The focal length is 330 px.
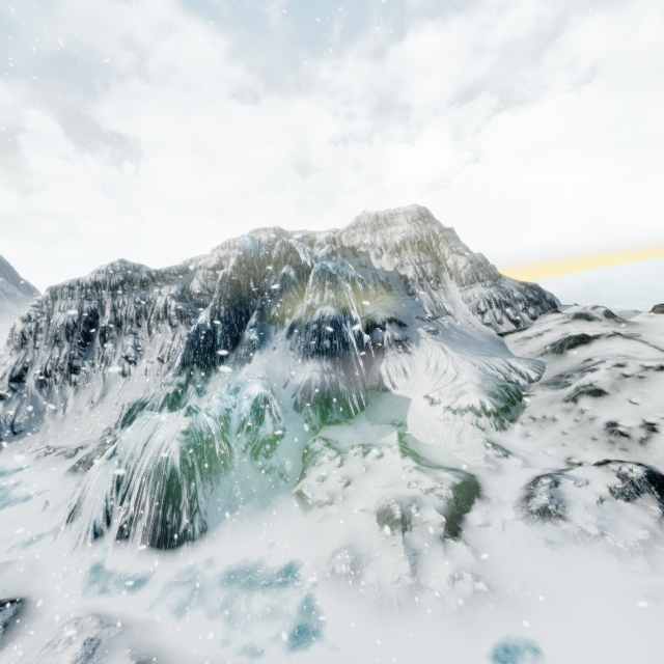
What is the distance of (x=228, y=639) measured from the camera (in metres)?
3.79

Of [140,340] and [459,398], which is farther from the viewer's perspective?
[140,340]

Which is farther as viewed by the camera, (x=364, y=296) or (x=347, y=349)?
(x=364, y=296)

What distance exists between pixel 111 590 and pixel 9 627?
1.03 metres

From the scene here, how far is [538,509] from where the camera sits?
446 cm

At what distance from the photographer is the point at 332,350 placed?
8977mm

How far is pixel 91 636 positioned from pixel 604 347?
405 inches

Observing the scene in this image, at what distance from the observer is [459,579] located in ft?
12.4

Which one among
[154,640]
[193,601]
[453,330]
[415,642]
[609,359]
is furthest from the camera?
[453,330]

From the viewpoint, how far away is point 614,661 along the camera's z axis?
3082 millimetres

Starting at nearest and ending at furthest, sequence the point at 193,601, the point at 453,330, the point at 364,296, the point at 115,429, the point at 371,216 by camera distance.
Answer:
the point at 193,601 < the point at 115,429 < the point at 453,330 < the point at 364,296 < the point at 371,216

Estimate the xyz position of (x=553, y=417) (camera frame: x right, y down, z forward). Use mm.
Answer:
(4227, 1633, 6336)

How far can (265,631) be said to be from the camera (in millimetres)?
3824

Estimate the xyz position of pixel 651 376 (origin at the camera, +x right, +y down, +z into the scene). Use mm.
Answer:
(5751, 795, 5984)

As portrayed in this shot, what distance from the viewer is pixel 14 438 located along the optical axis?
963cm

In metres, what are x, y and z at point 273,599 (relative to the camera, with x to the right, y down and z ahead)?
(-0.74, 3.37, 4.19)

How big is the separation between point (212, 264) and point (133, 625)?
13.0 meters

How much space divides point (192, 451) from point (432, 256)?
410 inches

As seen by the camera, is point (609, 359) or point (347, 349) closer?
point (609, 359)

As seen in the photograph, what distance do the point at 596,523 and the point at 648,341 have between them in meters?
5.64

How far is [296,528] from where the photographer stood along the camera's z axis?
501 cm

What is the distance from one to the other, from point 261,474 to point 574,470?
5.05 m

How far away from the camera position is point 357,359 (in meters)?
9.16
